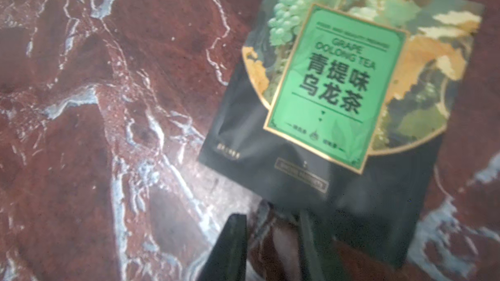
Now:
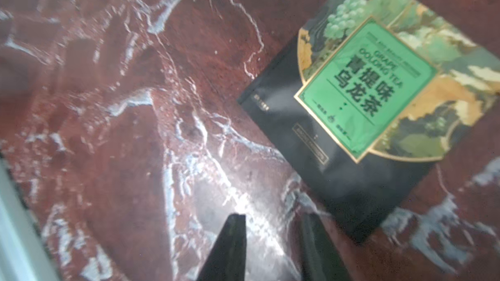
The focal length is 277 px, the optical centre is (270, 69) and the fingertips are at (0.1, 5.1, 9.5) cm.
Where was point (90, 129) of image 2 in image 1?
[23, 136]
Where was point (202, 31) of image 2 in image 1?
[157, 14]
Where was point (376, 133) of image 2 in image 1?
[368, 130]
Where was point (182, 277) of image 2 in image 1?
out of view
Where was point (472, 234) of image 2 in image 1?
[475, 241]
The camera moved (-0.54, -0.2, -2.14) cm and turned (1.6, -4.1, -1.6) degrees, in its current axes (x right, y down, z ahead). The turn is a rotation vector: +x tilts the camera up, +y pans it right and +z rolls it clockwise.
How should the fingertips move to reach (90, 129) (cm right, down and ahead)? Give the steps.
In image 1: (23, 136)
Lens distortion: small
Corrected for the turn = (23, 136) rotated by (-1.6, 4.1, 1.6) degrees = (53, 134)
Shift in x = 53 - 90 = -37 px
Pixels from centre = 53 - 270 = -217 px
Depth = (focal length * move right - pixels from centre * move ahead) / shift = (277 * (-0.54) - (-217) * (-2.14)) / (-37) = (-149.58 - 464.38) / (-37) = -613.96 / (-37) = 16.6 cm
Right of the camera: about -10.8 cm
Down from the camera: about 3.4 cm
From the fingertips = (right, down, depth) - fingertips = (-10.8, 3.4, 16.6) - (0.1, 5.1, 9.5) = (-10.9, -1.7, 7.1) cm
Is that point where the fingertips would close? no
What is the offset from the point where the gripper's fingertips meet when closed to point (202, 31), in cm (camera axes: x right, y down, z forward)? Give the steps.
In image 1: (157, 14)
Lens distortion: small
Corrected for the turn = (157, 14) rotated by (-1.6, 4.1, 1.6) degrees = (181, 21)
Shift in x = 181 - 202 = -21 px
Pixels from centre = 181 - 270 = -89 px
Depth = (focal length * move right - pixels from centre * move ahead) / shift = (277 * (-0.54) - (-89) * (-2.14)) / (-21) = (-149.58 - 190.46) / (-21) = -340.04 / (-21) = 16.2 cm
Right of the camera = (x - centre x) * depth / focal length = (202 - 270) * 16.2 / 277 = -4.0 cm
Down from the camera = (y - centre y) * depth / focal length = (31 - 69) * 16.2 / 277 = -2.2 cm
From the fingertips = (right, down, depth) - fingertips = (-4.0, -2.2, 16.2) - (0.1, 5.1, 9.5) = (-4.1, -7.3, 6.7) cm
Is that point where the fingertips would close? no
